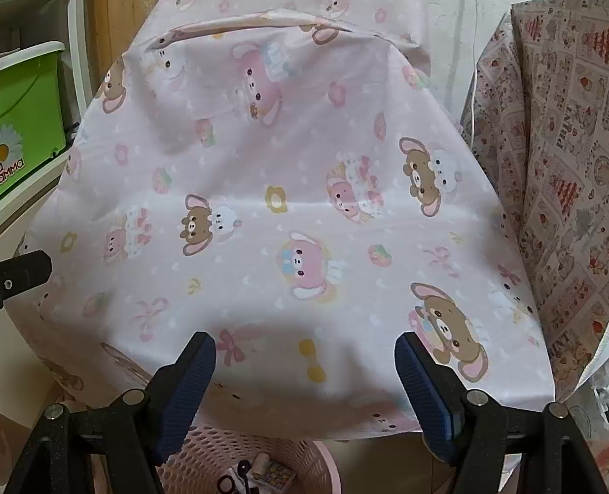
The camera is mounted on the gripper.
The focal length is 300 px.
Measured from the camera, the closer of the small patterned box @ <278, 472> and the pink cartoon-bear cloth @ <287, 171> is the pink cartoon-bear cloth.
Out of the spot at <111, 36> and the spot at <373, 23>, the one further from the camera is the spot at <111, 36>.
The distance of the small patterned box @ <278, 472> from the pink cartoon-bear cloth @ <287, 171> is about 19.0 inches.
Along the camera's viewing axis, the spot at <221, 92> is 10.8 inches out.
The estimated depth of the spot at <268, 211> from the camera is 13.1 inches.
